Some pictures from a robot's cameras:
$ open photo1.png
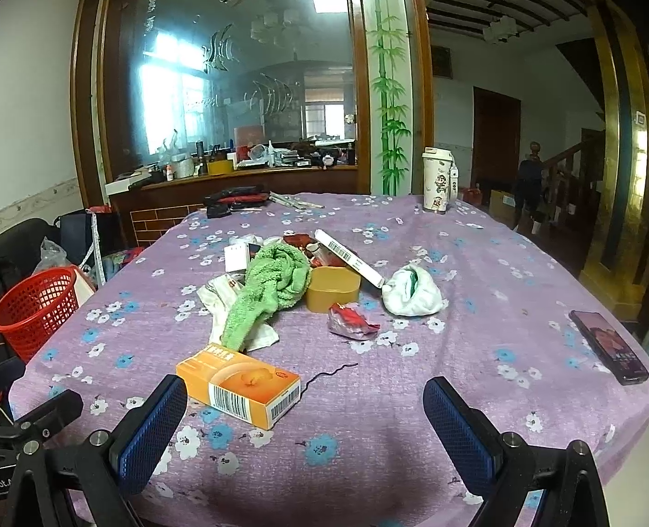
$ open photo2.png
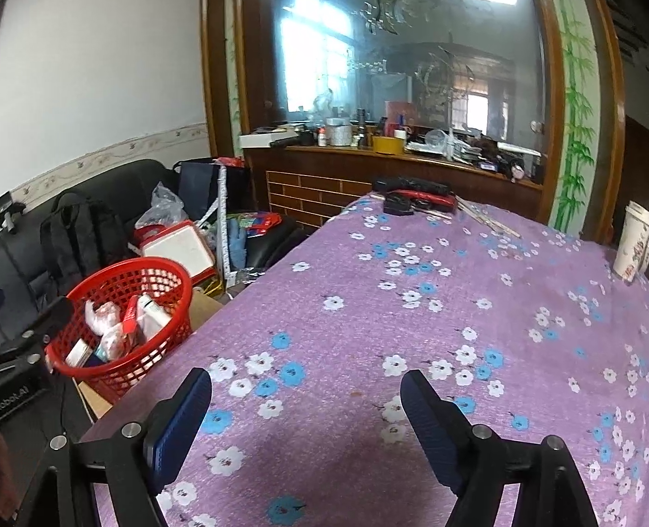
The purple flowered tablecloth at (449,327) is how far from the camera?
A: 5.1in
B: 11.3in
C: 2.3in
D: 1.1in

B: 11.3in

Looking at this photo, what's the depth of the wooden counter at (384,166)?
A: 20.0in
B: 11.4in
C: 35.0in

C: 35.0in

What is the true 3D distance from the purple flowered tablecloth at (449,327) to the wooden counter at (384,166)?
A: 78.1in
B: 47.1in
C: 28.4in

C: 28.4in

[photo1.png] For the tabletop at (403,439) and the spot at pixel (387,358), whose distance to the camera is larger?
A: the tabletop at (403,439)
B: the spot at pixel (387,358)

B: the spot at pixel (387,358)

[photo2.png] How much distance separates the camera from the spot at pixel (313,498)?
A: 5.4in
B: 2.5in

A: 5.4in

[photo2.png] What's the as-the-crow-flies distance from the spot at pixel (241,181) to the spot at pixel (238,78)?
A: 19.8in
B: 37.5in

A: 19.8in

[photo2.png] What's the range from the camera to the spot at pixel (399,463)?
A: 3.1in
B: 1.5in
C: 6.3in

C: 6.3in

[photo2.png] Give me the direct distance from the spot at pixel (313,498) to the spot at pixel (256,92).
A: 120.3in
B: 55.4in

B: 55.4in

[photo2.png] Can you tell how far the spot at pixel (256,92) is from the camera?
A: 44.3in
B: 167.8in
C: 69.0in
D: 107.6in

A: 44.3in

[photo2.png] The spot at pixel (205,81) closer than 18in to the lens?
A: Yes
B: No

B: No

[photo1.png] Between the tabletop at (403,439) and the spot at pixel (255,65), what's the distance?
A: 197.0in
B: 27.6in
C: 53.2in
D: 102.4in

C: 53.2in

